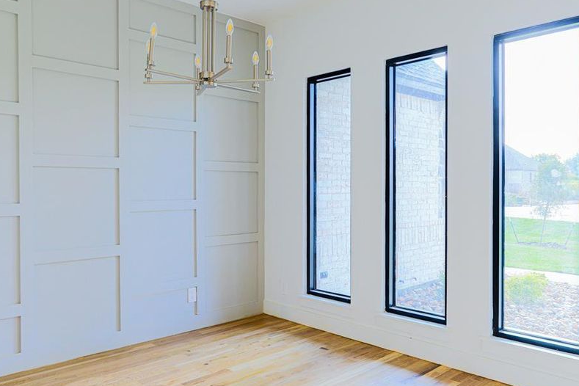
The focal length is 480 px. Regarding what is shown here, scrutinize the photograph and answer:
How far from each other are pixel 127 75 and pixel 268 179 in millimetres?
1615

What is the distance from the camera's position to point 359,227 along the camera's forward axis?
3.89m

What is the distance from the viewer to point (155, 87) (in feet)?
12.9

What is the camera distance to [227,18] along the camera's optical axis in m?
4.43

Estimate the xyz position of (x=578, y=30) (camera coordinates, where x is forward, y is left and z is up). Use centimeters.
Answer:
(279, -169, 95)

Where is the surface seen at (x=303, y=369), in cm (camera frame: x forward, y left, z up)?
(331, -10, -121)

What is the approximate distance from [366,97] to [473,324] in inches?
73.3

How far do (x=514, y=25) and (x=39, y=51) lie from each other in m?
3.16

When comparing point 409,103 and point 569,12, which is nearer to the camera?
point 569,12

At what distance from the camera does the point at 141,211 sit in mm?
3876

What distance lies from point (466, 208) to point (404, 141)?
0.74m

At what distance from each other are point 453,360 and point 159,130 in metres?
2.84

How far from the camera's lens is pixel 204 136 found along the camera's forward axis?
4266mm

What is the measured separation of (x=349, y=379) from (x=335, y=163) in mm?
1828

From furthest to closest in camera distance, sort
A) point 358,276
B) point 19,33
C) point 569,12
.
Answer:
point 358,276, point 19,33, point 569,12

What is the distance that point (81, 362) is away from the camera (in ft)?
11.4

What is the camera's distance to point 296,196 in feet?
14.5

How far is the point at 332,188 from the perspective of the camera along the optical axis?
14.0 feet

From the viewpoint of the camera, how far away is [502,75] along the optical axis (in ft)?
10.2

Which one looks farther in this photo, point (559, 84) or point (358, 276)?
point (358, 276)

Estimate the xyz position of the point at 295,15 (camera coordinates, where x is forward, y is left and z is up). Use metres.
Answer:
(4.39, -0.05, 1.62)

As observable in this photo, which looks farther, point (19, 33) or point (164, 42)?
point (164, 42)

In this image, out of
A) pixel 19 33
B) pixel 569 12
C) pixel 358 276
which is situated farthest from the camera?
pixel 358 276
